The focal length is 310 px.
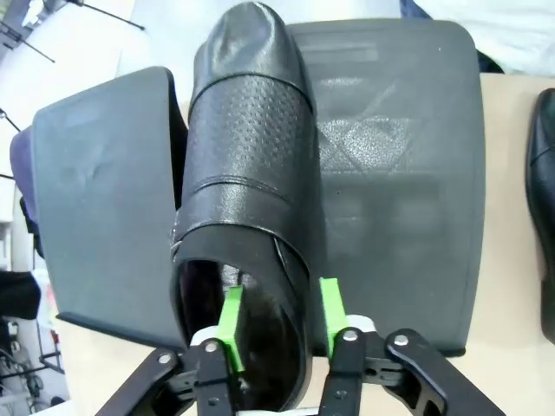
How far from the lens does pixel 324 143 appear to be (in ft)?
0.694

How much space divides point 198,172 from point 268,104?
5.2 centimetres

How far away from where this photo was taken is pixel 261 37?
0.565 ft

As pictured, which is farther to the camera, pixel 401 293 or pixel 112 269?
pixel 112 269

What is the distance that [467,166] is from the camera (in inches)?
7.45

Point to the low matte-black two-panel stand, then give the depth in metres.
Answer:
(390, 173), 0.203 metres

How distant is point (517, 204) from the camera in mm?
255

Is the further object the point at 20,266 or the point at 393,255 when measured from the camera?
the point at 20,266

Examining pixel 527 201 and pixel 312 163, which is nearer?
pixel 312 163

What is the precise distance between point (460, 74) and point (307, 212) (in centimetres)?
15.1

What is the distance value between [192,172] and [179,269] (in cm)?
5.2

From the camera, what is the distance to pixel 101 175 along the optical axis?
0.841 ft

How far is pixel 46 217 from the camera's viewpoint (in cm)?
28.9

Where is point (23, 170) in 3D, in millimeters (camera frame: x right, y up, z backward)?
(-736, 124, -679)

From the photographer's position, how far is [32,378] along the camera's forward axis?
5.405 feet

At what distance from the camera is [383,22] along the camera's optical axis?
7.45 inches

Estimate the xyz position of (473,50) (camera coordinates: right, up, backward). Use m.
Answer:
(0.140, 0.118, -0.174)

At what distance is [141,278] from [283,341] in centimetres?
17.8
